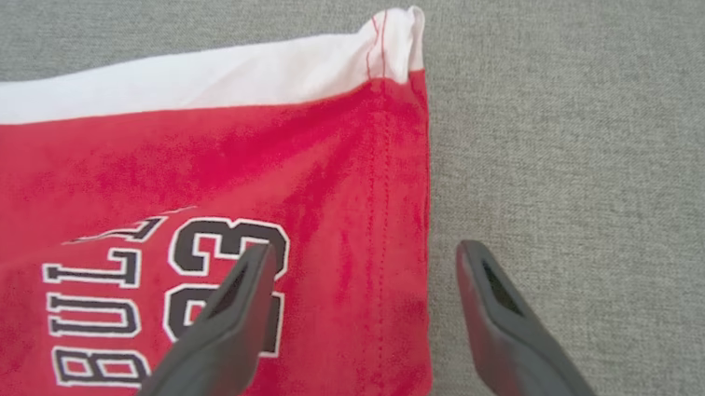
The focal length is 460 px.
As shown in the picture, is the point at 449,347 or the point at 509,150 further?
the point at 509,150

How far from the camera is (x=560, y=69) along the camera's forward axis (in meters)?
0.195

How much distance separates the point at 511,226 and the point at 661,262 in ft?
0.179

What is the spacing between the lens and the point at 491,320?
84 mm

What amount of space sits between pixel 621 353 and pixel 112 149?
0.192 m

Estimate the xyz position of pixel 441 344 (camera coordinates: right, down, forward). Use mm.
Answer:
(29, 48, 148)

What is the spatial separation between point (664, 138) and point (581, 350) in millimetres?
96

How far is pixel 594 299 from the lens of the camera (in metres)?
0.152

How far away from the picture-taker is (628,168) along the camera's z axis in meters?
0.173

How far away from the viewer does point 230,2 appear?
0.223m

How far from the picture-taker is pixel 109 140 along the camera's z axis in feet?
0.573

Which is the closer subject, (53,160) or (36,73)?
(53,160)

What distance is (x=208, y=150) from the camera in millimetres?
169

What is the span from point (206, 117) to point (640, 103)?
0.175 m

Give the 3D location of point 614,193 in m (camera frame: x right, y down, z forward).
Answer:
(0.099, -0.002, 0.169)

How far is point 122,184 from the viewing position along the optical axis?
0.553 feet
